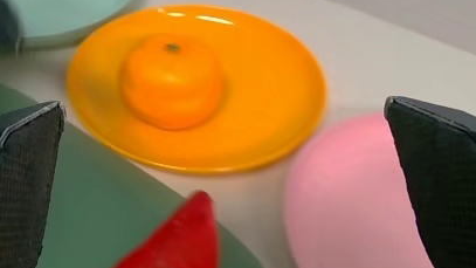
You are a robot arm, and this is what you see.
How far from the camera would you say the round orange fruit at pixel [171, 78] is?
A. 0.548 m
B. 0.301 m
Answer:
B.
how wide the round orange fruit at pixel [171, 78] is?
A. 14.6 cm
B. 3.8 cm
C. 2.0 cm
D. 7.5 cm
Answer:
D.
